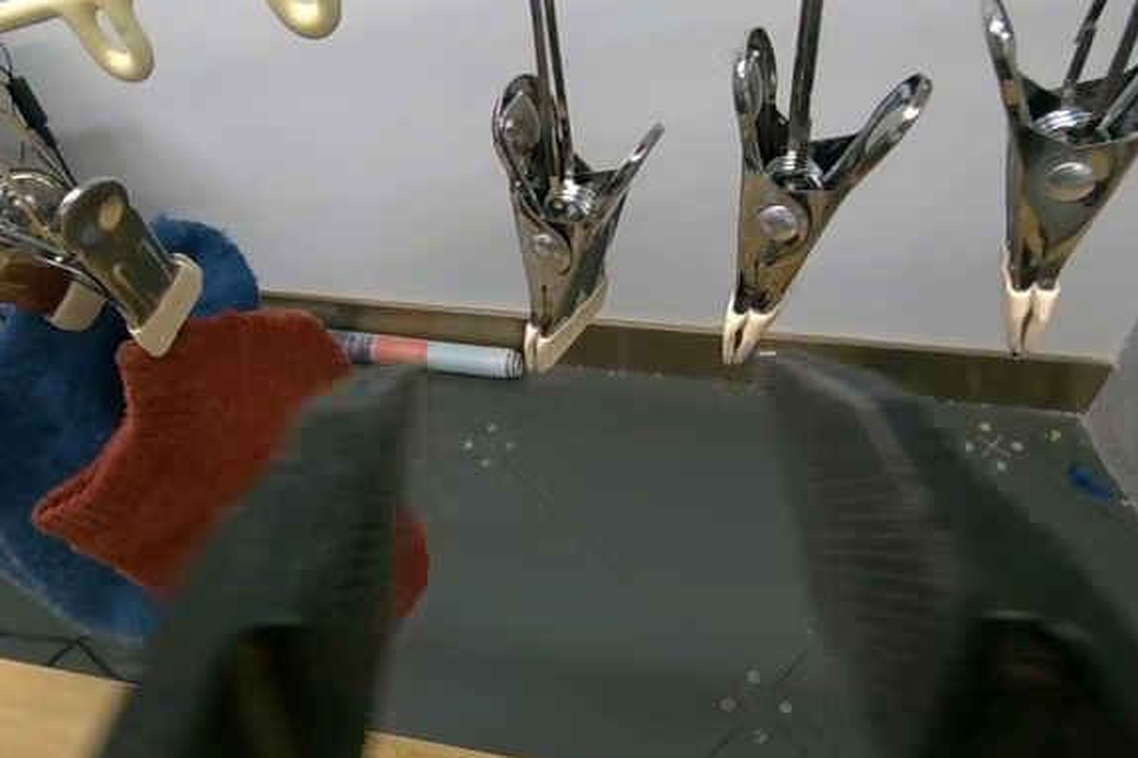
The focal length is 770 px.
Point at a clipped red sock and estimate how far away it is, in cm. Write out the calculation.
Position in the image: (212, 408)
Edges: (79, 549), (273, 311)
Apparent span = √((273 - 79)² + (549 - 311)²) = 307 px
Actual span ≈ 7.5 cm
Depth = focal length · actual span / apparent span = 770 · 7.5 / 307 = 18.8 cm
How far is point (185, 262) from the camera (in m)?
0.185
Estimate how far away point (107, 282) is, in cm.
16.5
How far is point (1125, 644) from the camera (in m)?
0.061
